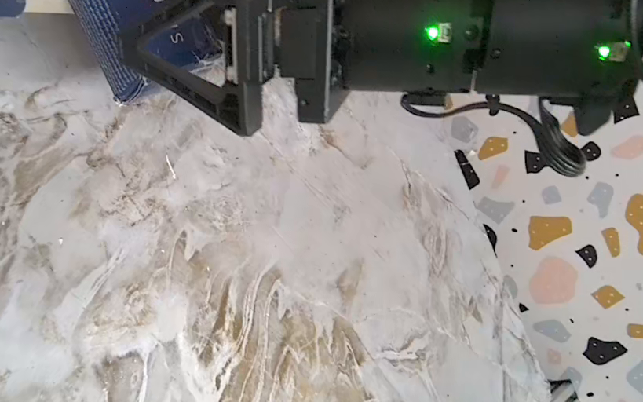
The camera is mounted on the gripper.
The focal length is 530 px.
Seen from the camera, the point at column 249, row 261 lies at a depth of 0.411 m.
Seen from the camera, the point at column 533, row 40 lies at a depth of 0.231 m.
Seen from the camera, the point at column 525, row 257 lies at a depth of 0.820 m.
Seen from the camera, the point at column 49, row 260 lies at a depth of 0.283 m.
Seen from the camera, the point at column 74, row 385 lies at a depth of 0.272 m.
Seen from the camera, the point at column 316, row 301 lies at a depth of 0.458 m.
